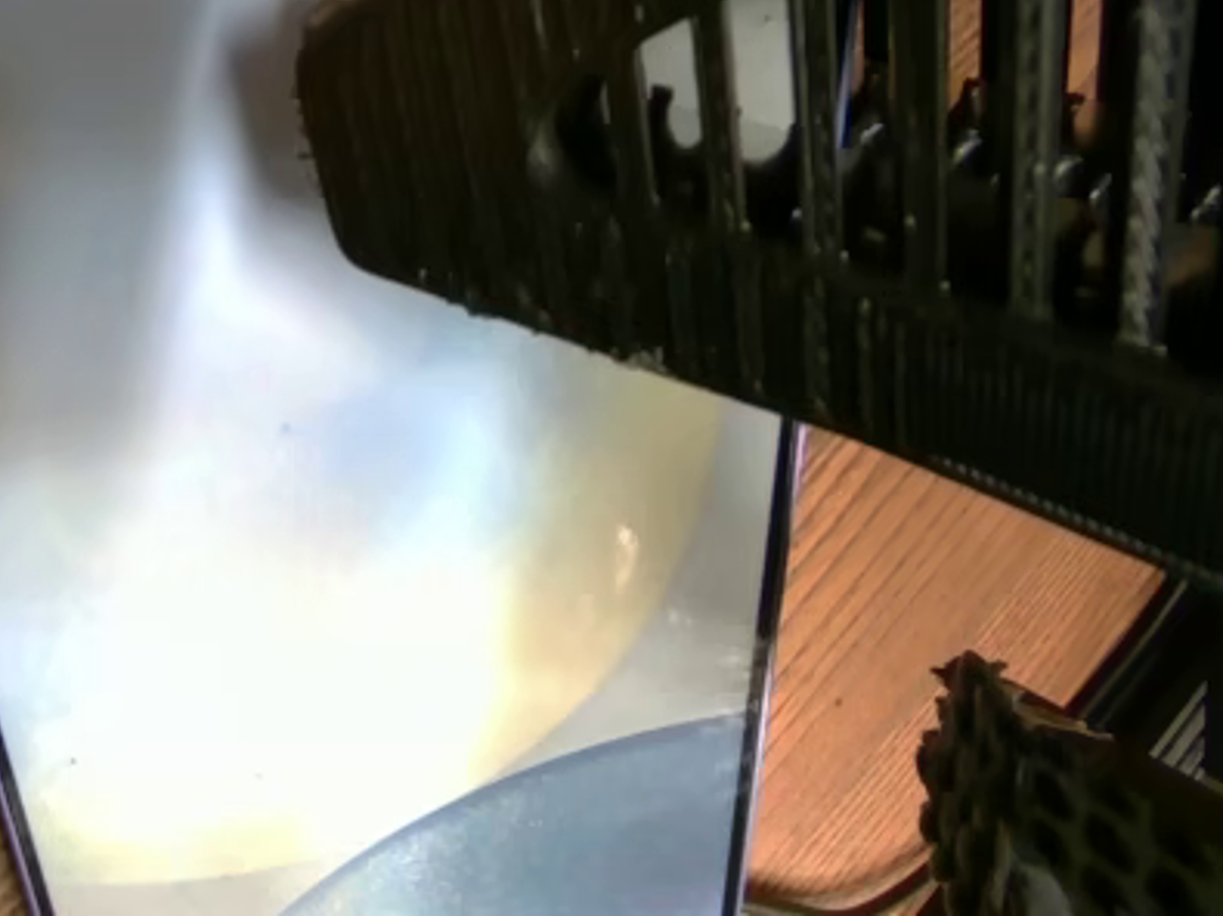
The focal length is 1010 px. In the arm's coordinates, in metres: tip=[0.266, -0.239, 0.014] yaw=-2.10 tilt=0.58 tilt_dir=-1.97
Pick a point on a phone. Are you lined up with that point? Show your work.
Phone: at (354, 546)
Where the gripper would land: (333, 577)
Error right in the image ≈ 0.002 m
Error up in the image ≈ 0.004 m
Image right, in the arm's axes = (cos(yaw), sin(yaw)) = (cos(-2.10), sin(-2.10)) = (-0.505, -0.863)
Image up, in the arm's axes = (-sin(yaw), cos(yaw)) = (0.863, -0.505)
Move = error right × image right + error up × image up = 0.002 × (-0.505, -0.863) + 0.004 × (0.863, -0.505) = (0.002, -0.004) m
Goal = tip + move = (0.266, -0.239) + (0.002, -0.004) = (0.268, -0.243) m
Distance to move = √(0.002² + (-0.004)²) = 0.004 m
Lined up (within 0.02 m)? 0.004 < 0.02, so yes
